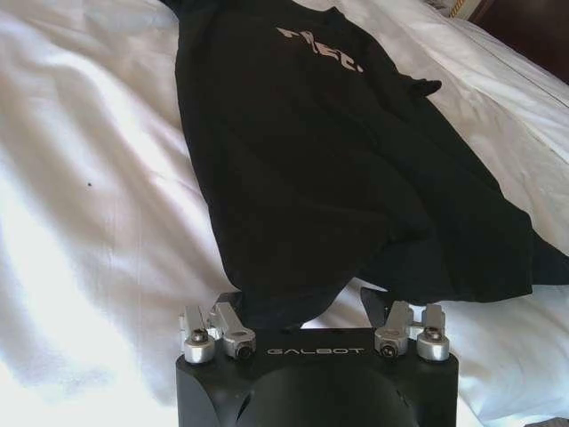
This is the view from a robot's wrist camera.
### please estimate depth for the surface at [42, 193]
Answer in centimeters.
18.5 centimeters

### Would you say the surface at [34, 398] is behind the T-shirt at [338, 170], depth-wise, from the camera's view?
no

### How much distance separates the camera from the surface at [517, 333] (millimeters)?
292 millimeters

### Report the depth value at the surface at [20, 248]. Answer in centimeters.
16.3 centimeters

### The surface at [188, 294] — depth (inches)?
7.1 inches

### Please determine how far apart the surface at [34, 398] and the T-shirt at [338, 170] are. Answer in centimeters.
25.7 centimeters

